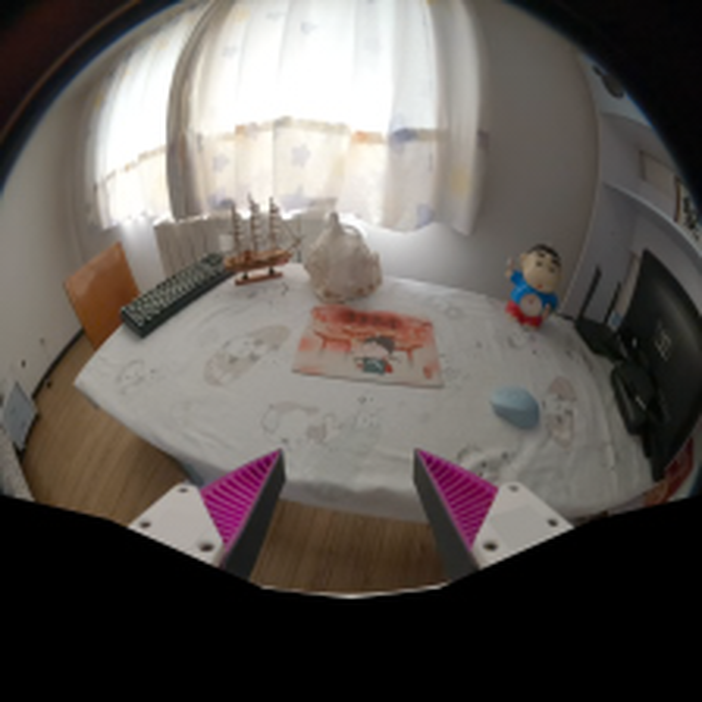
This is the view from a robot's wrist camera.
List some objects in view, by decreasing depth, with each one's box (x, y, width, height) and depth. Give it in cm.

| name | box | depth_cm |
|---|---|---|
| wooden model ship | [226, 197, 72, 88] | 62.3 |
| red illustrated placemat | [291, 304, 151, 81] | 51.8 |
| cartoon boy figurine | [505, 244, 56, 85] | 51.5 |
| cartoon boy figurine | [354, 335, 41, 41] | 50.1 |
| black keyboard | [119, 254, 116, 84] | 49.8 |
| light blue computer mouse | [492, 385, 47, 44] | 38.9 |

